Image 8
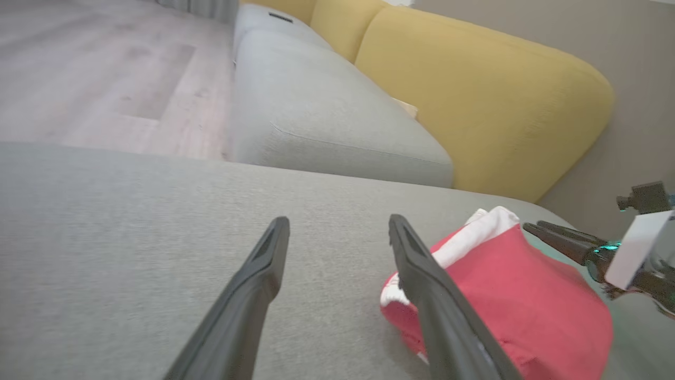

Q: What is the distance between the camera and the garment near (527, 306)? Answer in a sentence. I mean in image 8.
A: I'd say 22.4cm.
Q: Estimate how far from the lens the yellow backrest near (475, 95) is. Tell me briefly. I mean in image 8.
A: 74.3cm or so.
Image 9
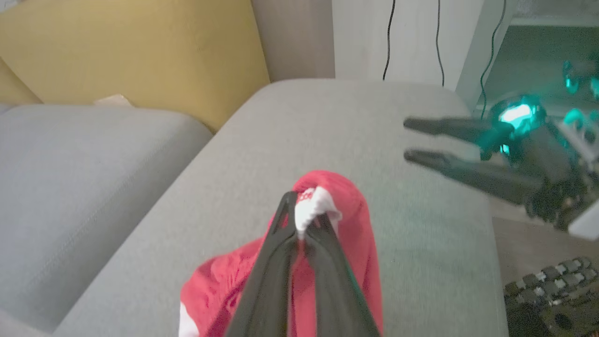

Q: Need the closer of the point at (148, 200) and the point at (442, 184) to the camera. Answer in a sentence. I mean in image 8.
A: I'd say the point at (148, 200).
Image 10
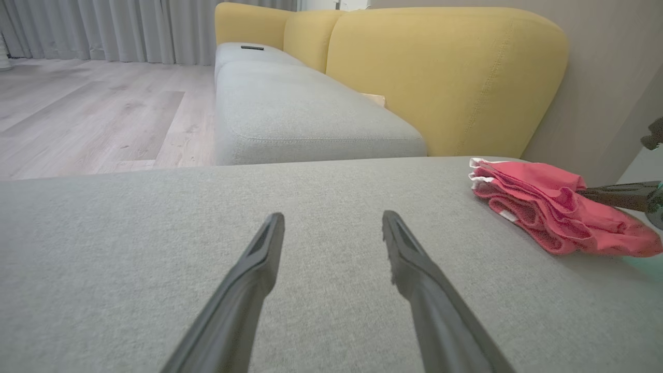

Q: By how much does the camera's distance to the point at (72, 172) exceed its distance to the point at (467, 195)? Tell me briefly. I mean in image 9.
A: Roughly 19.0cm farther from the camera.
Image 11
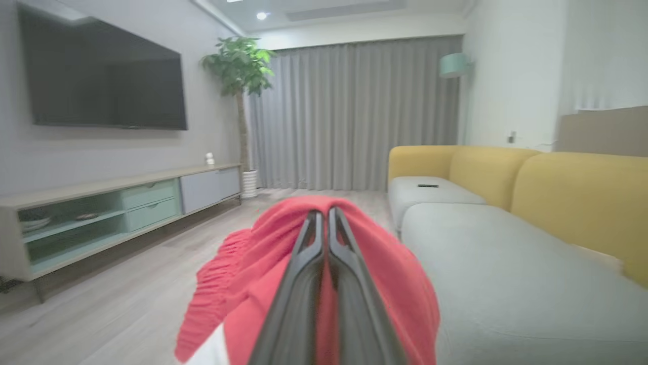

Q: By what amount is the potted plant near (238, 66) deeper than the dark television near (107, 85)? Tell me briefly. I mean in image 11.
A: Estimated 120.3cm.
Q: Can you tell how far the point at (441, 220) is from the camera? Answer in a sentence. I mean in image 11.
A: The camera is 116.6cm from the point at (441, 220).
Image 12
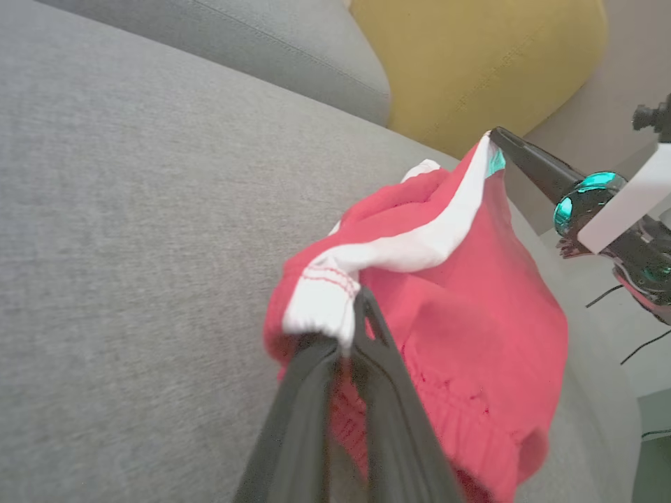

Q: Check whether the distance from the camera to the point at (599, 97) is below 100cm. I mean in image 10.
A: Yes
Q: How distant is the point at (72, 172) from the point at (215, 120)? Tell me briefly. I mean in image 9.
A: Looks like 36.8cm.
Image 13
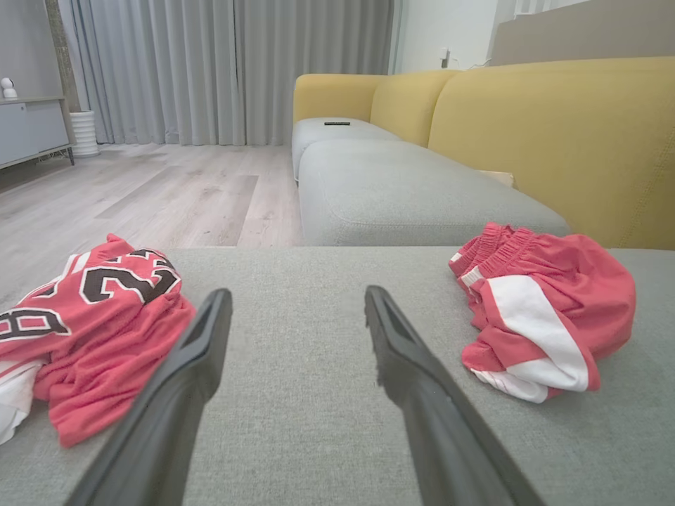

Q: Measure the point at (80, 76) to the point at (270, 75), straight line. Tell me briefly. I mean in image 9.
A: 65.9cm or so.
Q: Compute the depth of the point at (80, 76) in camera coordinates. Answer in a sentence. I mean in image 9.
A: That's 75.0cm.
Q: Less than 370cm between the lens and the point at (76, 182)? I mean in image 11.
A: Yes
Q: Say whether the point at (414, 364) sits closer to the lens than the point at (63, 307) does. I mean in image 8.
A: No
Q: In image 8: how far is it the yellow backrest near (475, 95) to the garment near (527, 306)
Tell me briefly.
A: Around 69.7cm.
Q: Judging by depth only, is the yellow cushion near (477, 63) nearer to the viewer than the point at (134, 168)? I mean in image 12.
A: No
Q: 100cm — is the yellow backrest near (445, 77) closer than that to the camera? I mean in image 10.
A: Yes
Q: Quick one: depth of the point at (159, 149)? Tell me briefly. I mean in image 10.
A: Looks like 113.5cm.
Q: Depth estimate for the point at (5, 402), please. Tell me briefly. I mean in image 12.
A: Around 8.0cm.
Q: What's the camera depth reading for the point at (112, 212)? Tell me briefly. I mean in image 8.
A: Depth: 19.8cm.
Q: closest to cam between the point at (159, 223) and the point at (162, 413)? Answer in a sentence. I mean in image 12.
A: That would be the point at (162, 413).
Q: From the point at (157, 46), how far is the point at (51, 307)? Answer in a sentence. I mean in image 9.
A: It comes to 59.7cm.
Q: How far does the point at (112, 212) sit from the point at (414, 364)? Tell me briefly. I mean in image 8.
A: Estimated: 25.8cm.
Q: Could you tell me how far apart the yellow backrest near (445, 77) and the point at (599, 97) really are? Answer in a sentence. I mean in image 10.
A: I get 39.9cm.
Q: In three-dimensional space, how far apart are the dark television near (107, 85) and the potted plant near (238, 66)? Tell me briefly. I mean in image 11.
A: 150.8cm or so.
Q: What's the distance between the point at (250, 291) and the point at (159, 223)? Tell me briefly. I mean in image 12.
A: Around 4.4cm, point to point.
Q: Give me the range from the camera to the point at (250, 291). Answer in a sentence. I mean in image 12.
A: Its depth is about 14.0cm.
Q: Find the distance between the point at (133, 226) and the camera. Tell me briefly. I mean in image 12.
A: Close to 12.7cm.
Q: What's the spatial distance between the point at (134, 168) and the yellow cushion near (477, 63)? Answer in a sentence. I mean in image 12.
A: I'd say 63.8cm.
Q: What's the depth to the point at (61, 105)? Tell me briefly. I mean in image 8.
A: About 84.8cm.
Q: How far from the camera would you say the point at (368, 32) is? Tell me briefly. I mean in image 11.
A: Around 328.9cm.
